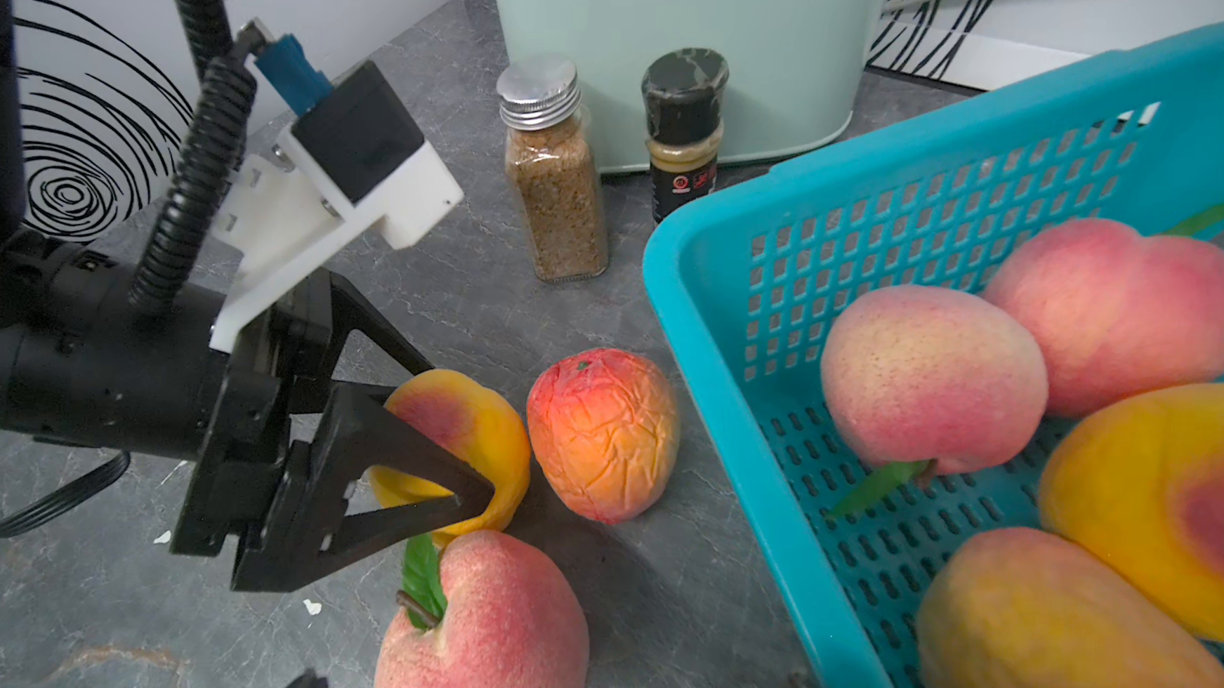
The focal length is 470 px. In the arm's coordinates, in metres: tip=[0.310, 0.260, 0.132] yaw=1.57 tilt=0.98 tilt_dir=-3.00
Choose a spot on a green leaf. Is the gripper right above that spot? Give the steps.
Green leaf: pixel (423, 576)
Where the gripper would land: (613, 654)
Error right in the image ~ -0.068 m
Error up in the image ~ 0.025 m
Image right, in the arm's axes = (cos(yaw), sin(yaw)) = (cos(1.57), sin(1.57)) = (0.001, 1.000)
Image up, in the arm's axes = (-sin(yaw), cos(yaw)) = (-1.000, 0.001)
Move = error right * image right + error up * image up = -0.068 * (0.001, 1.000) + 0.025 * (-1.000, 0.001) = (-0.025, -0.068) m
Target = tip + move = (0.310, 0.260) + (-0.025, -0.068) = (0.285, 0.192) m
Length of the move = sqrt((-0.025)**2 + (-0.068)**2) = 0.072 m
Lined up (within 0.02 m)? 0.072 >= 0.02, so no
